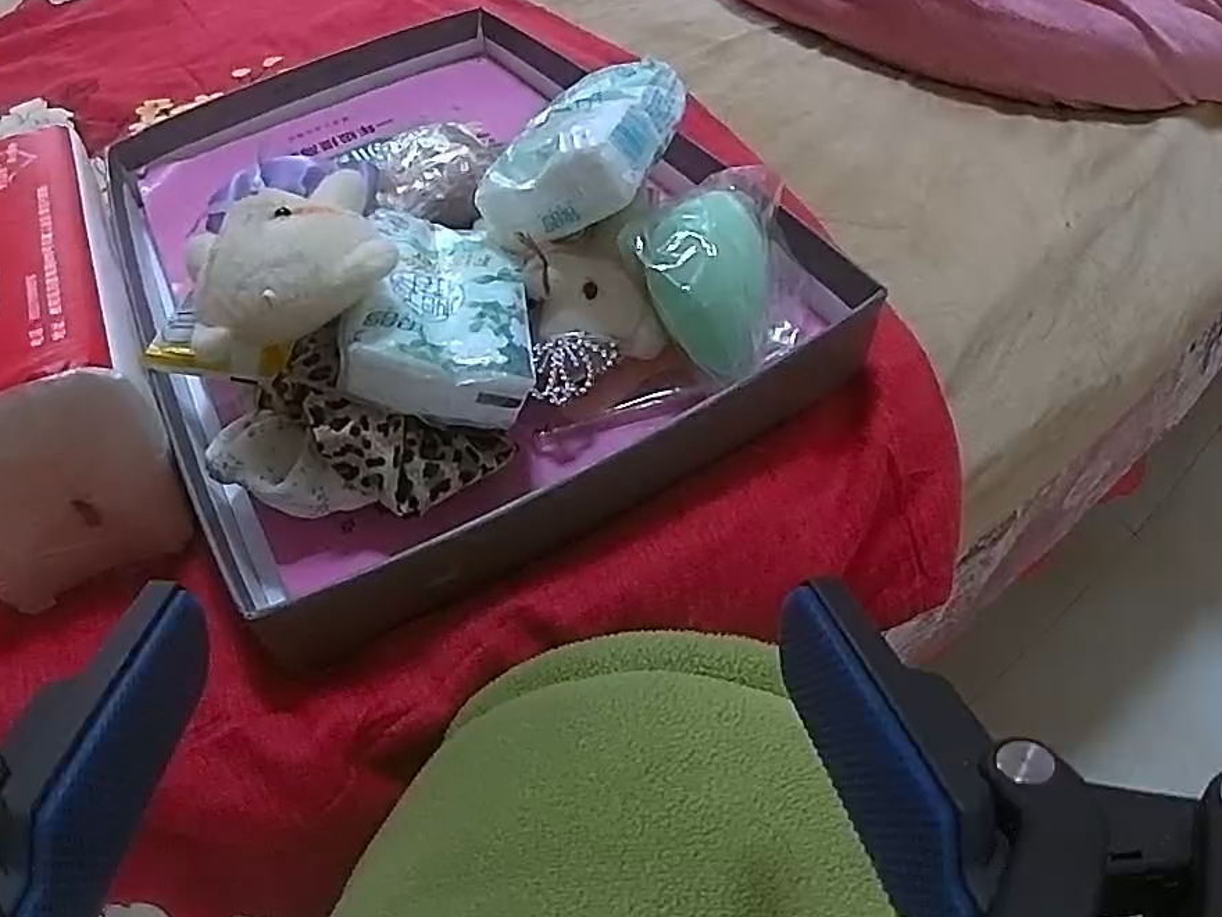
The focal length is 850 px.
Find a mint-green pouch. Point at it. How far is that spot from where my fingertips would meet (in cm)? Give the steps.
Where the fingertips would meet: pixel (507, 592), depth ≈ 12.9 cm
Mint-green pouch: pixel (701, 274), depth ≈ 25.3 cm
Forward = object depth − fingertip depth = 25.3 − 12.9 = 12.4 cm
Right of the fingertips ≈ 6.0 cm
Down from the fingertips ≈ -6.2 cm
Total distance = √(forward² + right² + down²) = √(12.4² + 6.0² + (-6.2)²) = 15.1 cm
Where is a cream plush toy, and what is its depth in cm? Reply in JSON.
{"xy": [288, 249], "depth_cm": 22.4}
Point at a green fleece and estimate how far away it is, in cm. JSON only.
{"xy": [618, 912], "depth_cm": 13.1}
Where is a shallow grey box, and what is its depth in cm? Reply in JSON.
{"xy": [574, 493], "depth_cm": 23.4}
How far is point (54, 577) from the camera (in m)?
0.247
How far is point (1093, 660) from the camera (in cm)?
63.2
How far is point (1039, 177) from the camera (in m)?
0.366
